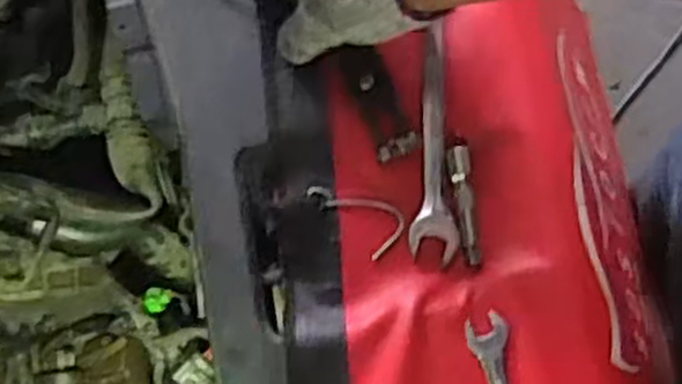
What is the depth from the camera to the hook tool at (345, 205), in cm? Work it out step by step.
Opposite edges: (313, 186), (385, 255)
True size parallel to the image plane ≈ 6.4 cm
Size in the image = √((385 - 313)² + (255 - 186)²) = 100 px
Focal length ≈ 880 px
Distance from the camera = focal length · true size / size in the image = 880 · 6.4 / 100 = 56.3 cm
